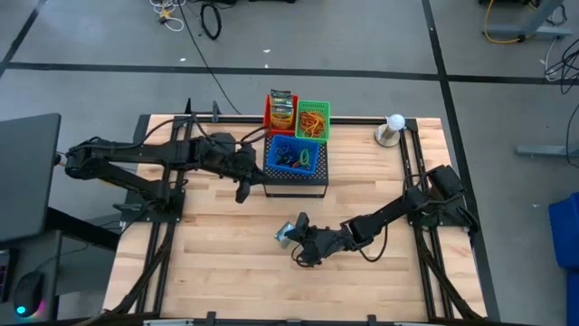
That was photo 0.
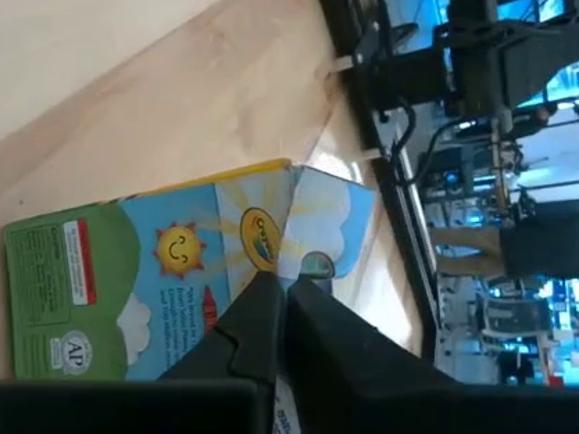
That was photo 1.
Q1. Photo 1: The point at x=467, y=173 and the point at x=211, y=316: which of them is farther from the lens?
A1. My answer is the point at x=467, y=173.

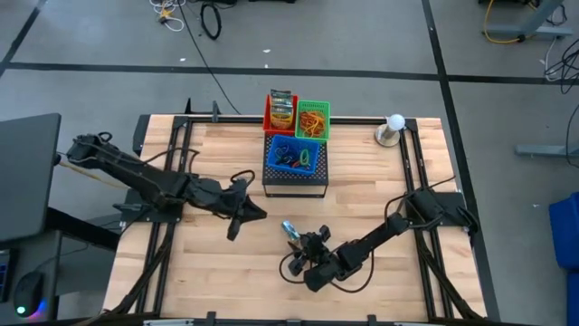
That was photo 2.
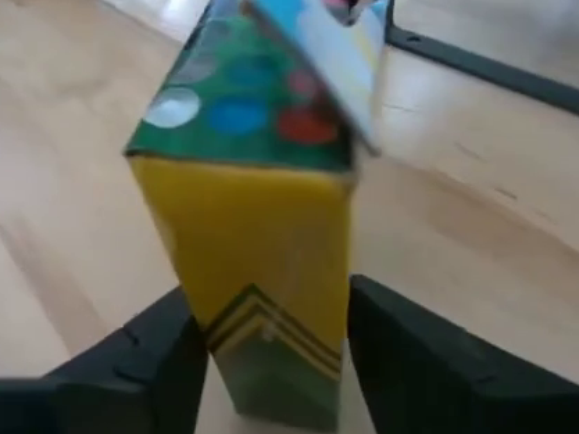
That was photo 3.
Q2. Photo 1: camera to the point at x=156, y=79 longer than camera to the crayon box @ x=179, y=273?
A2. Yes.

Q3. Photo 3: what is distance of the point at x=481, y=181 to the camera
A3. Estimated at 17.5 cm.

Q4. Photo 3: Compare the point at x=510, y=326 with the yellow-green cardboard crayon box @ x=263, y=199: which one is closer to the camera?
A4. The yellow-green cardboard crayon box @ x=263, y=199 is closest.

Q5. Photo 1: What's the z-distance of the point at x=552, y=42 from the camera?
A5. About 43.1 cm.

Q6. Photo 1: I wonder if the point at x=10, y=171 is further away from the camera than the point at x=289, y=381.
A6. Yes.

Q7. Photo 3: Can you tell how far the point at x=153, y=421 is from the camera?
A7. The point at x=153, y=421 sits about 6.0 cm away.

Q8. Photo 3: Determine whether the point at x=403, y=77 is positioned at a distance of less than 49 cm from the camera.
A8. Yes.

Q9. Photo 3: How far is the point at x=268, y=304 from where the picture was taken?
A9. 7.6 cm, roughly.

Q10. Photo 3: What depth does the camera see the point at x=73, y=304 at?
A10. It's about 14.9 cm away.

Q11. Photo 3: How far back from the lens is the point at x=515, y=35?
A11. 23.8 cm from the camera.

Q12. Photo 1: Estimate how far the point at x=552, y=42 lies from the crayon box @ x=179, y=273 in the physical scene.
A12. Close to 44.9 cm.

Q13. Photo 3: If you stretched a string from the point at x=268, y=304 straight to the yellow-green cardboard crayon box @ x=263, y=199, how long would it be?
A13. Best guess: 2.5 cm.

